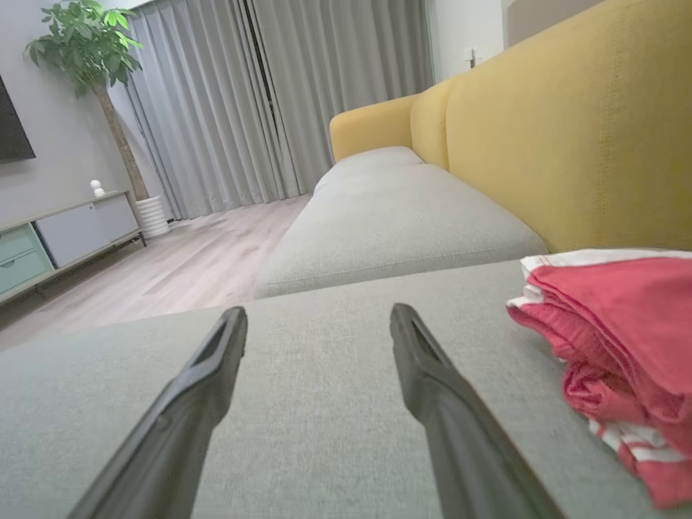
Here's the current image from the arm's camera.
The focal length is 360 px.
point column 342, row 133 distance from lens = 2.83 m
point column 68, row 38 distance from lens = 2.59 m
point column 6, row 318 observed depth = 1.86 m
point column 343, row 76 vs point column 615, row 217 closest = point column 615, row 217
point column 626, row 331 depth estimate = 0.20 m
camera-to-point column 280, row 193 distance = 3.90 m
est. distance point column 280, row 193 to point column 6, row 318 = 2.64 m
